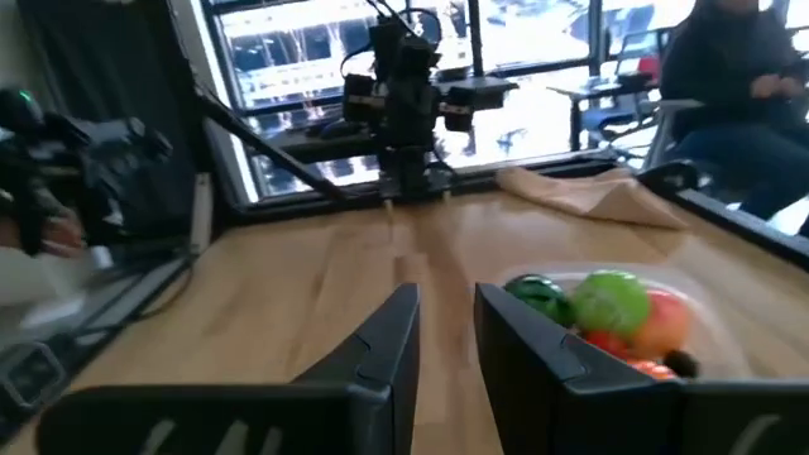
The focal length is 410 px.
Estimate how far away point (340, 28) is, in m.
3.07
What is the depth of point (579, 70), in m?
3.33
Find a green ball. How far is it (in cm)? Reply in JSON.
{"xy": [611, 302], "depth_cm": 29.2}
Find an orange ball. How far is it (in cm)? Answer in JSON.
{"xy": [661, 335], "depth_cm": 30.2}
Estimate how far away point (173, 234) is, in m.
0.82
